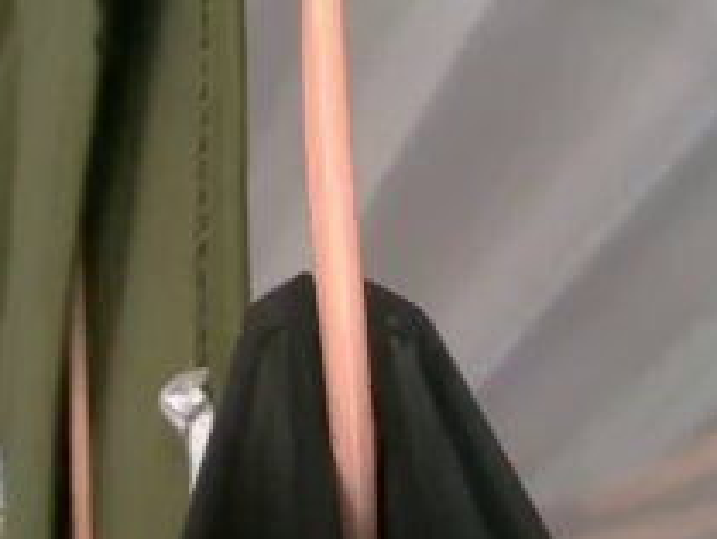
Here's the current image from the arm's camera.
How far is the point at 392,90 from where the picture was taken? About 1.091 metres.
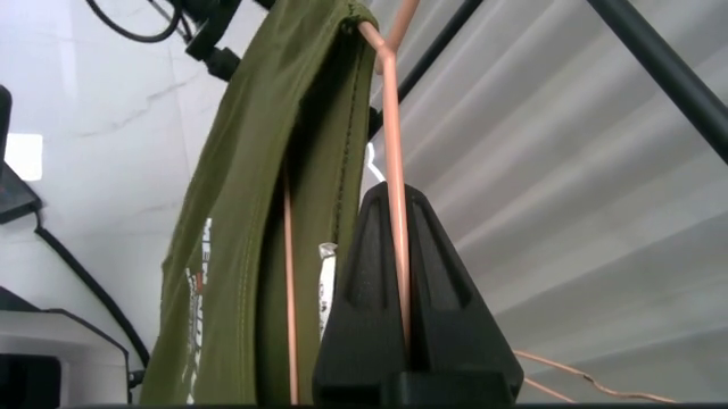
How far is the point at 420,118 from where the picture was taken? About 1.523 metres.
